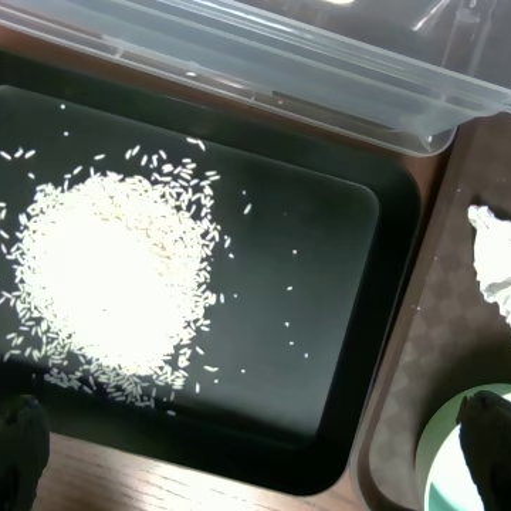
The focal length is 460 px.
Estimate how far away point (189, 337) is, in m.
0.278
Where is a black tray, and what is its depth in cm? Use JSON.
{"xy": [332, 256], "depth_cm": 27.8}
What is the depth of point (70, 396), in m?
0.277
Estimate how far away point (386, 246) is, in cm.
27.2
